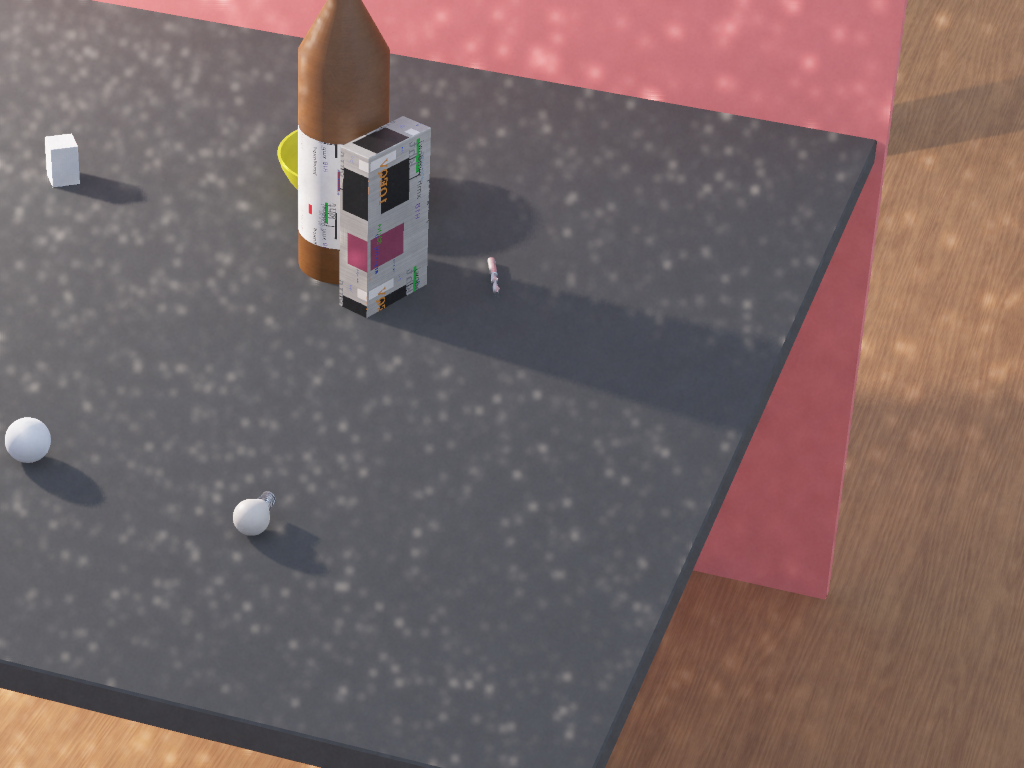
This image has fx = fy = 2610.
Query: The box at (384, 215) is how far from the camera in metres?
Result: 2.49 m
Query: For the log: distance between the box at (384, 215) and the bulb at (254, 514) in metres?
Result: 0.40 m
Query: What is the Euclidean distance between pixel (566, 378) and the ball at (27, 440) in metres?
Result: 0.51 m
